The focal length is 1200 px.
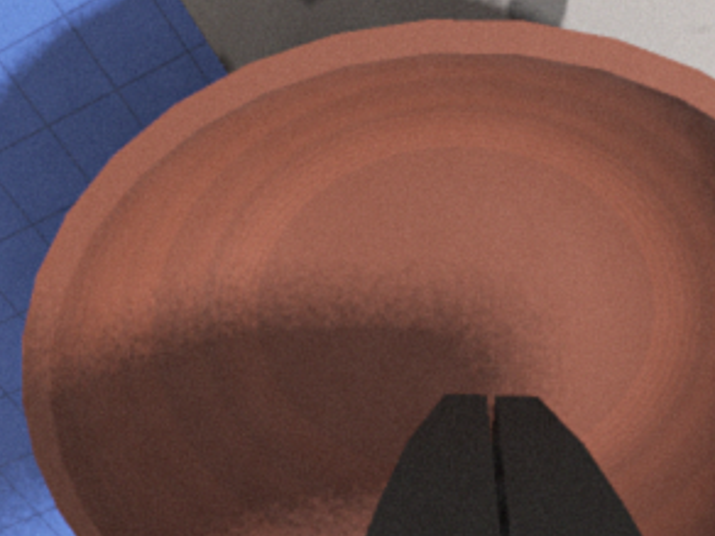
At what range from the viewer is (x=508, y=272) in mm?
142

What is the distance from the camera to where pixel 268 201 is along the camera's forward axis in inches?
5.41

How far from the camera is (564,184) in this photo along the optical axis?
0.136 m

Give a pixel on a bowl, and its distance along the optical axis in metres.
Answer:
(456,265), 0.142 metres

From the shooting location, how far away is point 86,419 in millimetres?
137

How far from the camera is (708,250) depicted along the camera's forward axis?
13.5cm

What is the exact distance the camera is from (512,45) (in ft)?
0.344

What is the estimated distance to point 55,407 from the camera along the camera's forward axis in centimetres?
13.0
